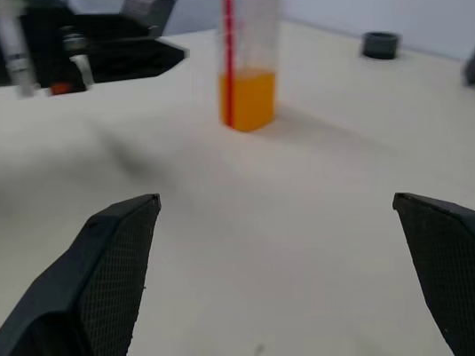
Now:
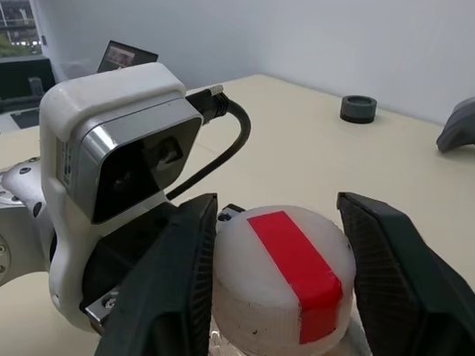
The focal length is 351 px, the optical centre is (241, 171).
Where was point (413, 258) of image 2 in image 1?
on the gripper
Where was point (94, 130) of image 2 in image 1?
out of view
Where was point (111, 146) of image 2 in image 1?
out of view
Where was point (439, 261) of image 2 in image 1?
on the gripper
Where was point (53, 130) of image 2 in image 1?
moved
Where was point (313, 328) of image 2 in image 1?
moved
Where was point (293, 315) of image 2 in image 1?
moved
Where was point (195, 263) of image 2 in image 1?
on the gripper
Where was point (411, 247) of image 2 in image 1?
on the gripper
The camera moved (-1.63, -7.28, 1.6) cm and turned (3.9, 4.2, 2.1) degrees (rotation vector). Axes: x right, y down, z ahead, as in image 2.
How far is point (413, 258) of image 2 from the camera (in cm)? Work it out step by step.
Same point in image 1: it moves with the camera, so can't triangulate
Depth by eye ≈ 6.7 cm
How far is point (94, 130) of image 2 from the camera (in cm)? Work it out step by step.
Same point in image 1: out of view, so can't triangulate
Depth by eye ≈ 9.7 cm
